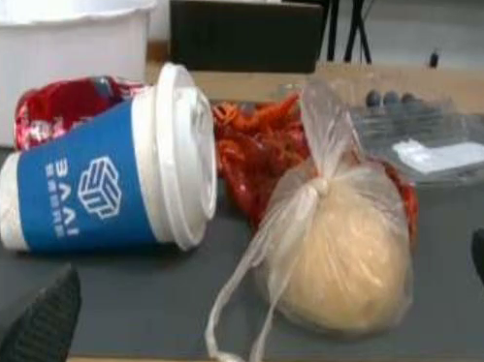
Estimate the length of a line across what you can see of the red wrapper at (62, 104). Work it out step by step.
Real size ≈ 7.9 cm
Opposite edges: (15, 126), (117, 79)
Apparent size = √((117 − 15)² + (126 − 79)²) = 112 px
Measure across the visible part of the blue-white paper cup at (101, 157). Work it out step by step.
Real size ≈ 13.3 cm
Opposite edges: (6, 159), (215, 156)
Apparent size = √((215 − 6)² + (159 − 156)²) = 209 px
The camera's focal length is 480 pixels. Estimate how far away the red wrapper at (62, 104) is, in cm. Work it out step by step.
Depth = focal length × real size / apparent size = 480 × 7.9 / 112 = 33.9 cm
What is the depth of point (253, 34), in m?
0.707
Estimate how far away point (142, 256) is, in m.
0.306
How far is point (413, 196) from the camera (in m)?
0.370
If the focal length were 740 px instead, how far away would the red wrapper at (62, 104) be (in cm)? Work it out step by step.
Depth = focal length × real size / apparent size = 740 × 7.9 / 112 = 52.2 cm
